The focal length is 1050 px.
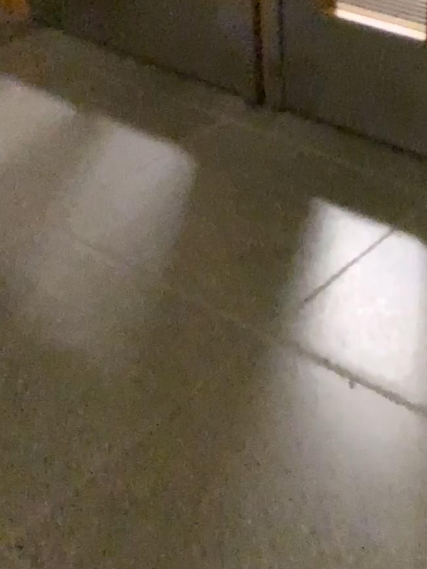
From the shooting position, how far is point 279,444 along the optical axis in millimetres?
1907

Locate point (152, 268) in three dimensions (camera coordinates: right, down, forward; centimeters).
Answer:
(-14, -4, 237)

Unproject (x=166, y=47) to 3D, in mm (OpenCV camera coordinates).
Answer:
(-139, -708, 3144)

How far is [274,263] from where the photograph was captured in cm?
235

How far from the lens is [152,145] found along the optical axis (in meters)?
2.83

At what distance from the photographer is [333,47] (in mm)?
2728

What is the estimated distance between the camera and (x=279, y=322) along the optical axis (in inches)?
86.1

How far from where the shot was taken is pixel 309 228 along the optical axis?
2454mm

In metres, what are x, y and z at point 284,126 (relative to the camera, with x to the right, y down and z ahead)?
(0.19, -0.44, 2.88)

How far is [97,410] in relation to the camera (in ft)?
6.61

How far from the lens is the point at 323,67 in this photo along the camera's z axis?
2.79 meters

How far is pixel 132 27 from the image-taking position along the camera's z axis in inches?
126
